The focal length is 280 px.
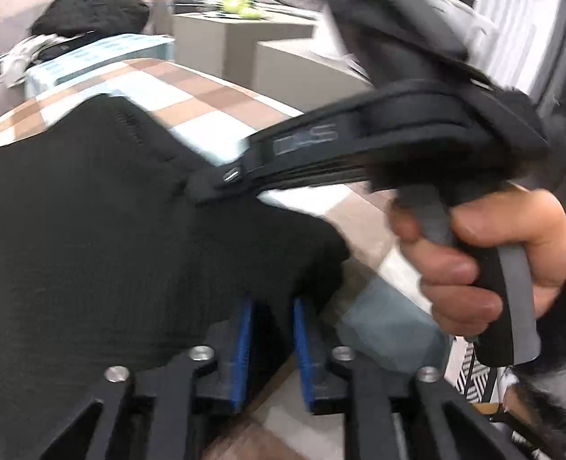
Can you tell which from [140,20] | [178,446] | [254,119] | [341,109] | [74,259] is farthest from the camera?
[140,20]

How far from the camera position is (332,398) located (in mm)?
66

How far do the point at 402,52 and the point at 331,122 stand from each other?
0.036 metres

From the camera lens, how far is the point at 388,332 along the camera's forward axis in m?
0.186

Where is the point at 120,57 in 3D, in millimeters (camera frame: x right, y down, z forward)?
(-692, -751, 876)

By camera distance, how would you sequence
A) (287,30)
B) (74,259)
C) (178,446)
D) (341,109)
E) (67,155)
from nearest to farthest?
(178,446) → (341,109) → (74,259) → (67,155) → (287,30)

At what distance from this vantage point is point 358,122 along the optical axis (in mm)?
82

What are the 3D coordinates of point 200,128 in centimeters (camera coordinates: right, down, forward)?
(-10.4, -12.9, 32.6)

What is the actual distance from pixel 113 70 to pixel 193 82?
25.9 cm

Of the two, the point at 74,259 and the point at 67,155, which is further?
the point at 67,155

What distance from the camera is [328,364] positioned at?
0.078 metres

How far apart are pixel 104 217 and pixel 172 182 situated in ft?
0.202

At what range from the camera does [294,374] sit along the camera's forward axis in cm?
15.6

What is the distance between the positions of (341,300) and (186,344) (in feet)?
0.383

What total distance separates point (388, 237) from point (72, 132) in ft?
1.171

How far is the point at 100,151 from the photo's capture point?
219mm

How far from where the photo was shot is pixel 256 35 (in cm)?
82.4

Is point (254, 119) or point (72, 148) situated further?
point (254, 119)

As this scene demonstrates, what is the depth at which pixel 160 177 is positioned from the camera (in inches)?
8.26

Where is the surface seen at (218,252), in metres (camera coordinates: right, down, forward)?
(-0.040, 0.014, 0.169)

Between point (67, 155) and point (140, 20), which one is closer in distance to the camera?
point (67, 155)

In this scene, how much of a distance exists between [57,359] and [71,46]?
1783mm

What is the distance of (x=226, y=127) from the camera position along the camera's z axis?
33.6 centimetres
